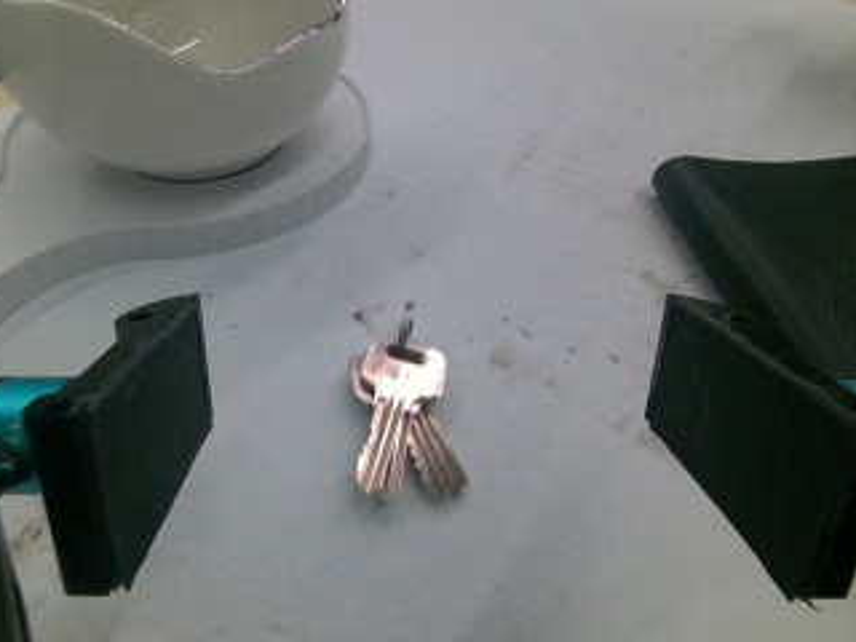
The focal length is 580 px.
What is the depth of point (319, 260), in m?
0.230
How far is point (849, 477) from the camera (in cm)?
6.5
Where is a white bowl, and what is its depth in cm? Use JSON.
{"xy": [175, 86], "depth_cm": 18.6}
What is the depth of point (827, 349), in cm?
18.0
